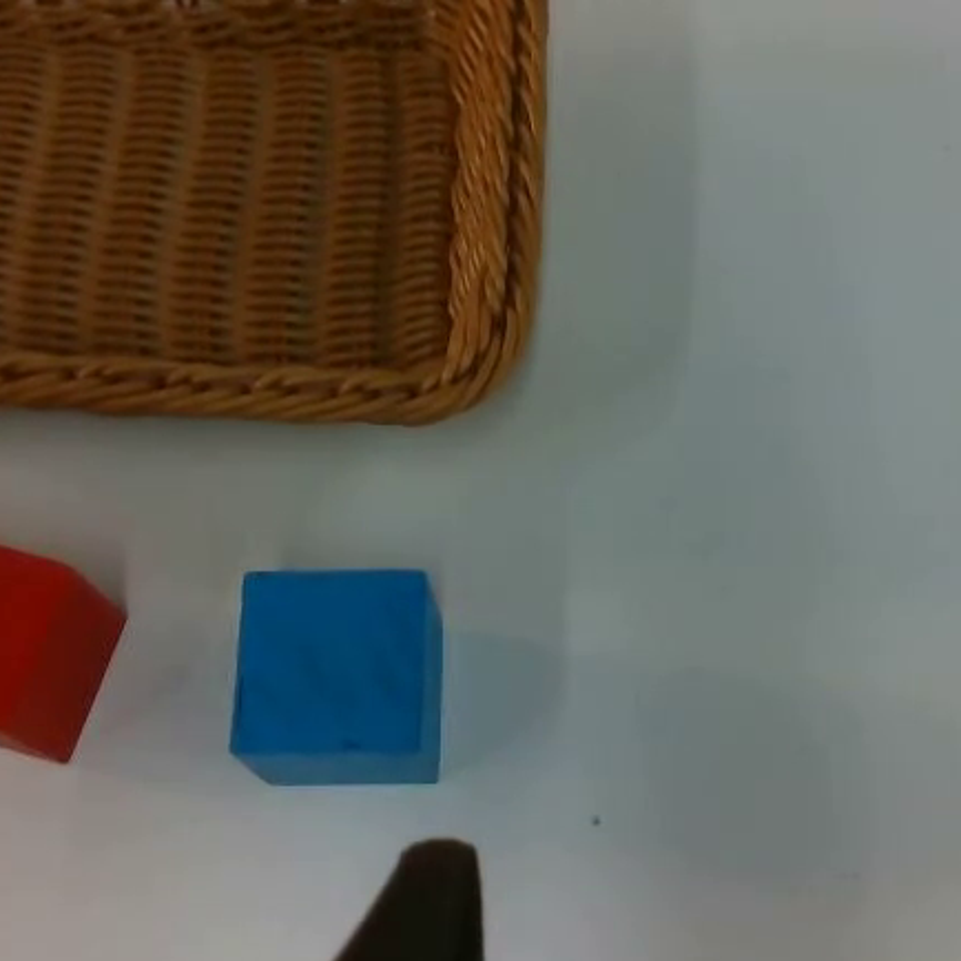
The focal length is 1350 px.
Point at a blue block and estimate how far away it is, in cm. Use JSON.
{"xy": [337, 647], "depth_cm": 35.0}
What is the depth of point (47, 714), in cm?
37.3
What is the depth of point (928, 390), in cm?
42.7
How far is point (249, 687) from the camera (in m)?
0.347
